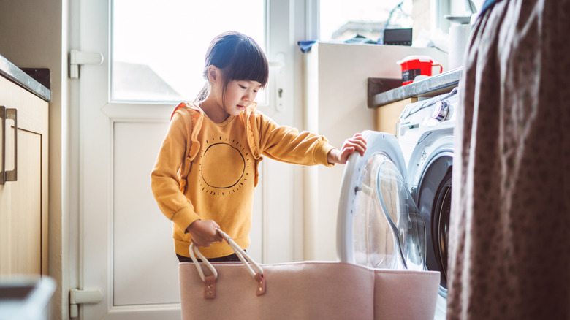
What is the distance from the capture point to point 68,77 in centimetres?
163

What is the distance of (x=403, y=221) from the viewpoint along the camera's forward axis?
101cm

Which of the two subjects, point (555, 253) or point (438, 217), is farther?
point (438, 217)

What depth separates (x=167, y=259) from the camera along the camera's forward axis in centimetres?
170

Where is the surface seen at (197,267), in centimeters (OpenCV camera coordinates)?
(-16, 20, 77)

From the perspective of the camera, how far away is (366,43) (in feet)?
5.62

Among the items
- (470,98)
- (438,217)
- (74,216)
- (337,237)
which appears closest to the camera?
(470,98)

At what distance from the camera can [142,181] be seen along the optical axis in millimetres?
1684

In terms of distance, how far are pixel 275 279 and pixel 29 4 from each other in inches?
54.8

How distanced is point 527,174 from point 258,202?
136cm

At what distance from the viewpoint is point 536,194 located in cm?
50

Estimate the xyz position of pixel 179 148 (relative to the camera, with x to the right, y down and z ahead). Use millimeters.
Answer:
(-273, -29, 1054)

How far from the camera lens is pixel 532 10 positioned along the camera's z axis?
52 cm

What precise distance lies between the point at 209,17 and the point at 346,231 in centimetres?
134

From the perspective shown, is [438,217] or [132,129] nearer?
[438,217]

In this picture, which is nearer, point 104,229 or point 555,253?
point 555,253

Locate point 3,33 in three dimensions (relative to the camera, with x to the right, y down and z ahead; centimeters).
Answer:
(-101, -45, 146)

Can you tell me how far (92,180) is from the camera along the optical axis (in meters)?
1.65

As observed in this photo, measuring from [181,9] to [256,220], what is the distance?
3.17 feet

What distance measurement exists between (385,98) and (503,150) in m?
1.01

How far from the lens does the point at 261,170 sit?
1785 mm

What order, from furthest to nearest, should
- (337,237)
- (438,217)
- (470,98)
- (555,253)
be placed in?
(438,217)
(337,237)
(470,98)
(555,253)

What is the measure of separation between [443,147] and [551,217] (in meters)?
0.53
